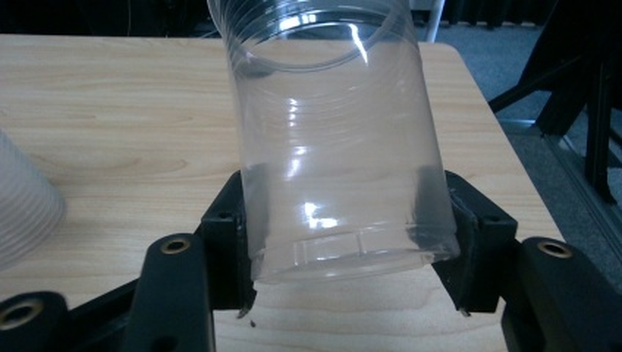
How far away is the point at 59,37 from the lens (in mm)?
456

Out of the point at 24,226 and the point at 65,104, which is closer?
the point at 24,226

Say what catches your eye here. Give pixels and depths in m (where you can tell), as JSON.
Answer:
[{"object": "worktop", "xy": [116, 110], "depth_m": 0.321}, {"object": "clear plastic cup", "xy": [333, 138]}]

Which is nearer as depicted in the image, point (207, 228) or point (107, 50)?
point (207, 228)

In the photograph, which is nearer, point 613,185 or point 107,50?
point 107,50

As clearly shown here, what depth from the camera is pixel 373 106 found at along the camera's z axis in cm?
7.3

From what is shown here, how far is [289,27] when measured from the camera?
3.12 inches

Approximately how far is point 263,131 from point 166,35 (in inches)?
72.83

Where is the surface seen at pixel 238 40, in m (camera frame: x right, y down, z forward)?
(-0.019, -0.036, 0.084)

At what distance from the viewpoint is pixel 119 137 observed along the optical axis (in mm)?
291

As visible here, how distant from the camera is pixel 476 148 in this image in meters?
0.272

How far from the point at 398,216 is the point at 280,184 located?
0.087 feet

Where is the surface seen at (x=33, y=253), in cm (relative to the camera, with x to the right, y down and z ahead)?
(-18.0, 5.0, 20.5)

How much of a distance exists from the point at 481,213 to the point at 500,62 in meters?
1.925

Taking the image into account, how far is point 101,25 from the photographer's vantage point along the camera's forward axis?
1.316 metres

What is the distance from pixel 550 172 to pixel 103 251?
4.295ft

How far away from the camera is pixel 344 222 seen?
6.7cm

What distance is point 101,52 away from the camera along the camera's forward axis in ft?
1.376
